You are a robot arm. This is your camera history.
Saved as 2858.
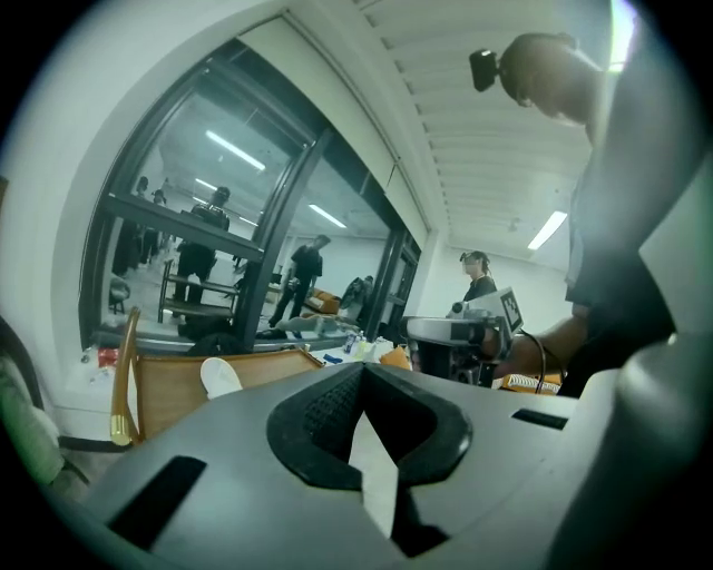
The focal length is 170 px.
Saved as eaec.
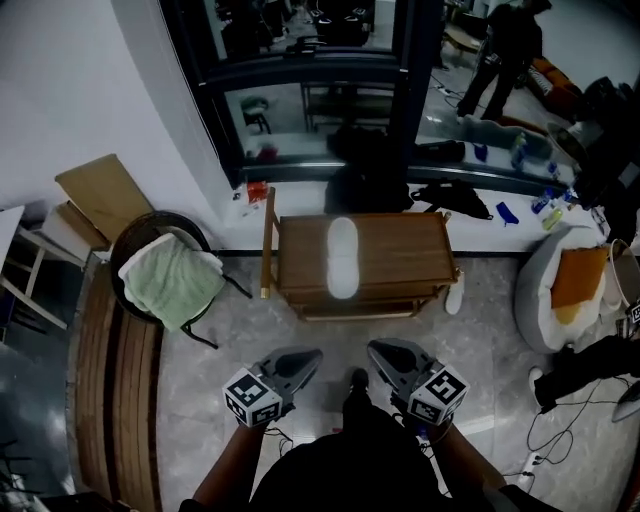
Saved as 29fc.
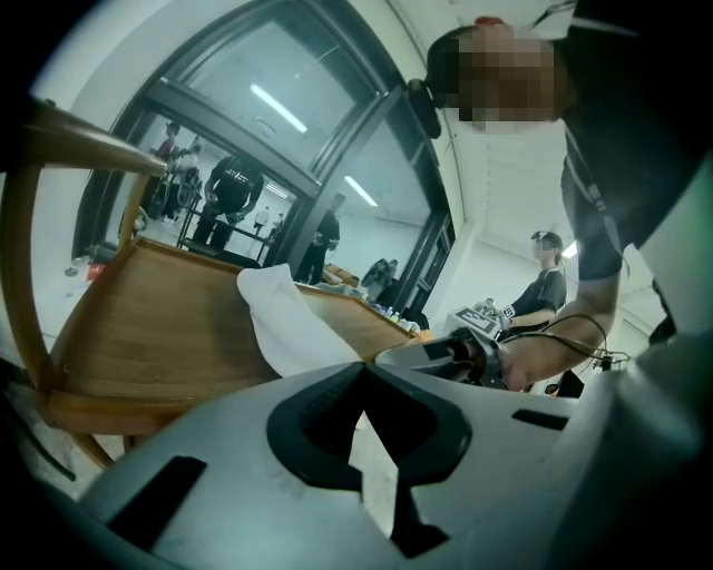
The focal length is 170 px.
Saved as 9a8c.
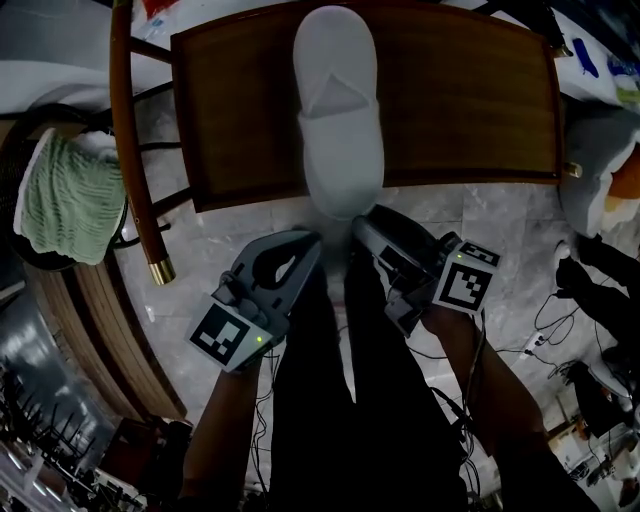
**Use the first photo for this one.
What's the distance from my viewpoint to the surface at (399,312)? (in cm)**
295 centimeters

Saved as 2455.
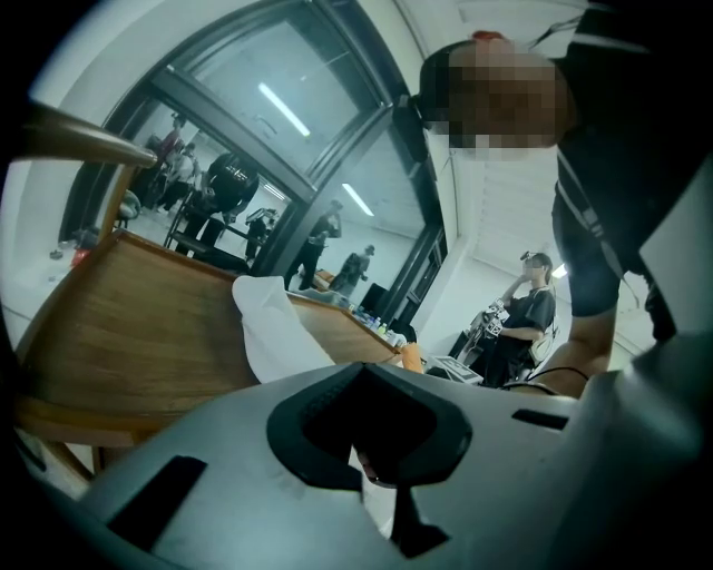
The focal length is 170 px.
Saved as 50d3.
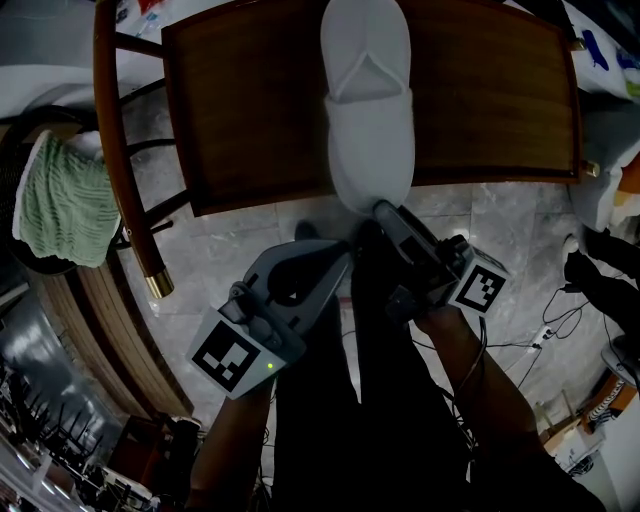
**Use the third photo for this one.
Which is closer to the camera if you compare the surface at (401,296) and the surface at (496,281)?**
the surface at (401,296)

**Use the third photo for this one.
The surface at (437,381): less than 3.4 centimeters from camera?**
no

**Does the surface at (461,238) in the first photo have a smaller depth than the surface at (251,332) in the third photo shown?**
no

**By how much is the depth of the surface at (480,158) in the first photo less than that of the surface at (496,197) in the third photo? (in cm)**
69 centimeters

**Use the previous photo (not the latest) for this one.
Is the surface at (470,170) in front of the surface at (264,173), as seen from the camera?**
no

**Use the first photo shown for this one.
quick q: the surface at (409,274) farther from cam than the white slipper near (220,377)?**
yes

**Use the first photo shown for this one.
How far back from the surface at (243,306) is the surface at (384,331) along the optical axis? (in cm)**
164 centimeters

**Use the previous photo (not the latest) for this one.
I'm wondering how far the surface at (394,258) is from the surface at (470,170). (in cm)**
144 centimeters

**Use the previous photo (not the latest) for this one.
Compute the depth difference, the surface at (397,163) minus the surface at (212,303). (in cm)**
121 centimeters

